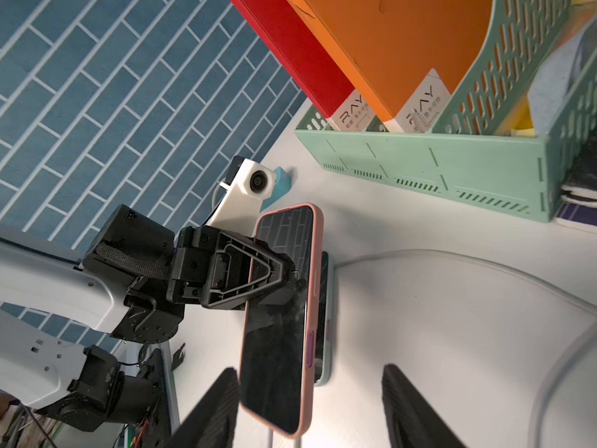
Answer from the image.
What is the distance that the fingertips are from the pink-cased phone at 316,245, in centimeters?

It measures 9.8 cm.

